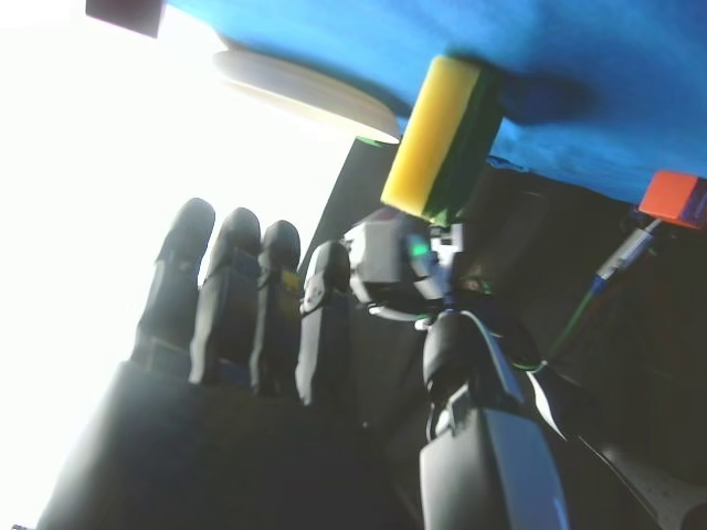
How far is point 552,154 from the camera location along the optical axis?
279mm
